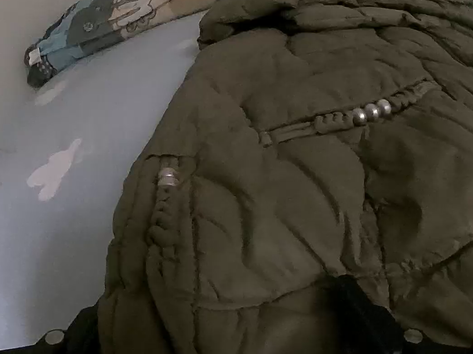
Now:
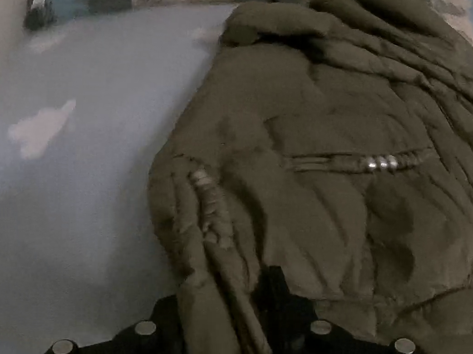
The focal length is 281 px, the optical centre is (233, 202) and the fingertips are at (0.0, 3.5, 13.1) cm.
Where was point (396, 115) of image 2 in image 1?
[386, 58]
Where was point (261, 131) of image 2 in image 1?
[236, 111]
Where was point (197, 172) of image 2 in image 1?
[163, 169]
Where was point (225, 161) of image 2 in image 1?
[199, 149]
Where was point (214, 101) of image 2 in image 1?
[188, 95]
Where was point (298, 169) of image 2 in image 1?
[279, 141]
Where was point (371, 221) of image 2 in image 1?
[369, 179]
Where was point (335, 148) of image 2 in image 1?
[316, 109]
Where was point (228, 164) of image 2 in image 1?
[202, 151]
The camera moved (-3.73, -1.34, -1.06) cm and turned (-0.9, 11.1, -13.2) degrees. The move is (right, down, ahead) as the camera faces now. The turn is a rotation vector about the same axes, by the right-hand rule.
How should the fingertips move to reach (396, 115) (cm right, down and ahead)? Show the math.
Match in image 1: (386, 58)
Lens distortion: too large to triangulate
Estimated depth ≈ 20.8 cm
Right of the camera ≈ 14.4 cm
Down from the camera ≈ -7.7 cm
Offset = (right, down, depth) - fingertips = (14.4, -7.7, 20.8) - (0.0, 3.5, 13.1) = (14.4, -11.2, 7.7) cm
Between the fingers? no
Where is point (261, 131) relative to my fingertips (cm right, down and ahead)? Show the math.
Match in image 1: (236, 111)
Lens distortion: small
Without the rotation = (236, 111) rotated by (0.9, -11.1, 13.2) degrees = (203, 102)
Parallax in x = 203 - 261 = -58 px
Pixels from centre = 203 - 233 = -30 px
Depth = (focal length × move right - pixels from centre × move ahead) / parallax = (281 × (-3.73) - (-30) × (-1.06)) / (-58) = (-1048.13 - 31.8) / (-58) = -1079.93 / (-58) = 18.6 cm
Right of the camera ≈ 1.9 cm
Down from the camera ≈ -4.9 cm
Offset = (right, down, depth) - fingertips = (1.9, -4.9, 18.6) - (0.0, 3.5, 13.1) = (1.9, -8.4, 5.5) cm
Between the fingers? no
